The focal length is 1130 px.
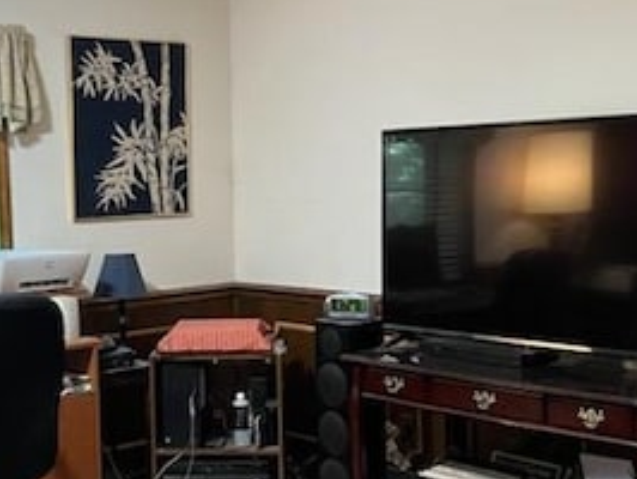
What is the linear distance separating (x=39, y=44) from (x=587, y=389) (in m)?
2.75

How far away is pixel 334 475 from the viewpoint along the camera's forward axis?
439 cm

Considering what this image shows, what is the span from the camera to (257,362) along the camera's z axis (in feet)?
16.1

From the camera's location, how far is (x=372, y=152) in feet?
16.1

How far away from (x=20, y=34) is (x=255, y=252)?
5.04 ft

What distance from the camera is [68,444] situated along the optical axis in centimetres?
429

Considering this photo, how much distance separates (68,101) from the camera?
16.2 feet

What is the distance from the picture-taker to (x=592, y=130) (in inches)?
146

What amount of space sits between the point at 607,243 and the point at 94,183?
2.37m

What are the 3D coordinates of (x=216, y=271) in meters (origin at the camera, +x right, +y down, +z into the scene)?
(-0.51, 0.16, 5.53)

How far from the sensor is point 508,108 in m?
4.41

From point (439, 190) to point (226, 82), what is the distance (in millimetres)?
1750

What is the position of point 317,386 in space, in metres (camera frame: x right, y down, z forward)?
(-0.01, 0.59, 4.46)

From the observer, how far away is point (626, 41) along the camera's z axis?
4.06 metres

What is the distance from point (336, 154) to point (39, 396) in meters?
1.94

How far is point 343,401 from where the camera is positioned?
4341 mm

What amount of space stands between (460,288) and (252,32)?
6.36 ft

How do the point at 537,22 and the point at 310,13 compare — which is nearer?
the point at 537,22

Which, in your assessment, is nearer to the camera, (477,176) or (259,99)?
(477,176)

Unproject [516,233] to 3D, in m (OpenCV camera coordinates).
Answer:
(0.67, -0.02, 3.93)
